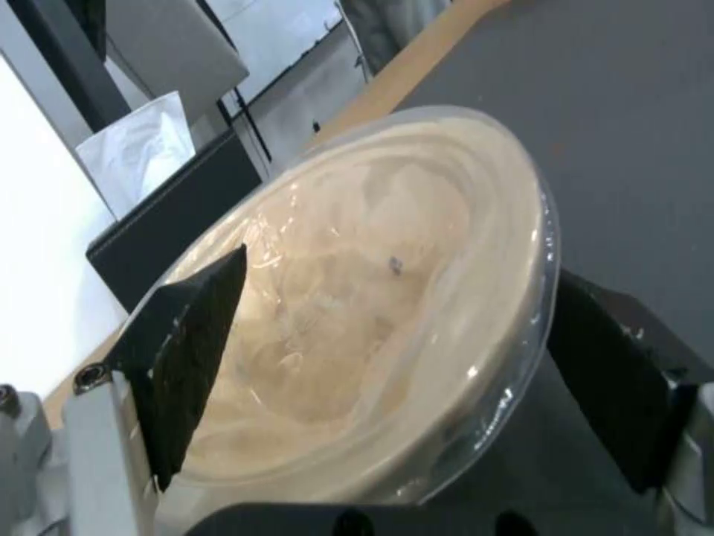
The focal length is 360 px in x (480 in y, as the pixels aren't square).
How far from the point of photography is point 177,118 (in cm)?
48.3

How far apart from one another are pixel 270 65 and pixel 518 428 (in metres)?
3.08

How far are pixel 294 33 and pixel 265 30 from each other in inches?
9.30

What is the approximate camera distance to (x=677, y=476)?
0.245 ft

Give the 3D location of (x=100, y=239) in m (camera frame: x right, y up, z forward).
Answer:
(-0.283, 0.025, 0.395)

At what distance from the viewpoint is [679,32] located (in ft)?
0.80

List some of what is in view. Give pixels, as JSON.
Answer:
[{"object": "bowl", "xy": [387, 282]}]

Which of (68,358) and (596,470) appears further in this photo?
(68,358)

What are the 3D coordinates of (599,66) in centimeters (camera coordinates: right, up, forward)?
(18.4, 11.6, 27.3)

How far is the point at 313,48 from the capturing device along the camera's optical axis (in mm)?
3016

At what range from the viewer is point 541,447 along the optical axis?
124 mm

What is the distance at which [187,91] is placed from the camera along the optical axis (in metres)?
1.66

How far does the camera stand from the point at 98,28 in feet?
2.79

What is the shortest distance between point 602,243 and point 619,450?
0.10 meters

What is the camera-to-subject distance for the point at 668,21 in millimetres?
261

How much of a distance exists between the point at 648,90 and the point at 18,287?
0.69m

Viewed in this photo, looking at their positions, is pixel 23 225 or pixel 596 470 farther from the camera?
pixel 23 225

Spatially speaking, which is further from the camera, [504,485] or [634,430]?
[504,485]
